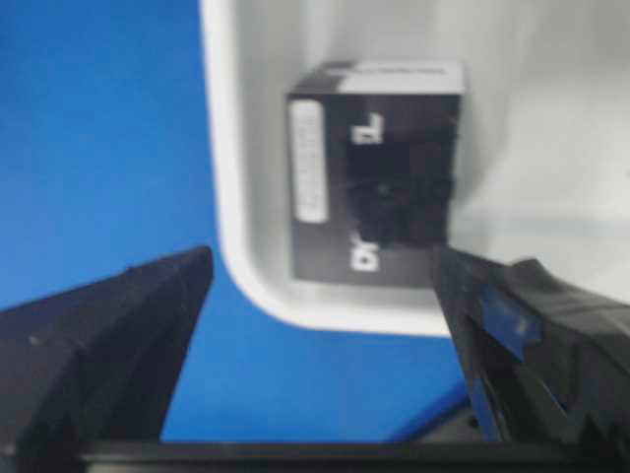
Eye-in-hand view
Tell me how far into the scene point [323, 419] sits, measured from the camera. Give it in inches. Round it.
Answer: 11 in
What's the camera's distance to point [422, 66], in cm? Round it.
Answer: 20 cm
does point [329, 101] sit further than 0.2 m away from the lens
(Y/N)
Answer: N
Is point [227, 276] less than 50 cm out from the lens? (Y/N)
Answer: Y
